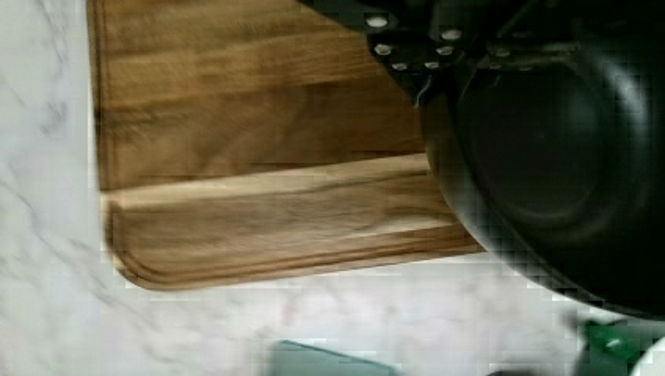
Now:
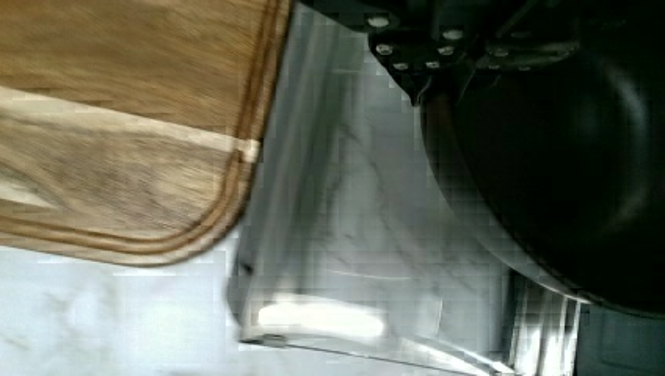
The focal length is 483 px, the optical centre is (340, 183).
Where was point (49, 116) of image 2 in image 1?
[423, 166]
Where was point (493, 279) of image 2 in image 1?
out of view
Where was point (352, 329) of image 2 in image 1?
out of view
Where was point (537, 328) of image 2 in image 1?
out of view
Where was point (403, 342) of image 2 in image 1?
out of view
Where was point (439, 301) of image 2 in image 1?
out of view
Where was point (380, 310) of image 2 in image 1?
out of view
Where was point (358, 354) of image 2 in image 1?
out of view
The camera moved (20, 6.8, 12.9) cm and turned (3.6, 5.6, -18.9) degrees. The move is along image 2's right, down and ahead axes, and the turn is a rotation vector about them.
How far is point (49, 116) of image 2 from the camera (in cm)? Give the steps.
In image 1: (423, 166)
Lens distortion: small
With the camera's turn undone = (423, 166) rotated by (-3.6, -5.6, 18.9) degrees = (372, 216)
Shift in x = 372 − 49 = 323 px
Pixels from centre = 372 − 340 = 32 px
Depth = (focal length × move right − pixels from centre × move ahead) / shift = (483 × 20 − 32 × 12.9) / 323 = (9660 − 412.8) / 323 = 9247.2 / 323 = 28.6 cm
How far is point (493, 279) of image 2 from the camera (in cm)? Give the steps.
In image 1: out of view, so can't triangulate
Depth by eye ≈ 32.5 cm
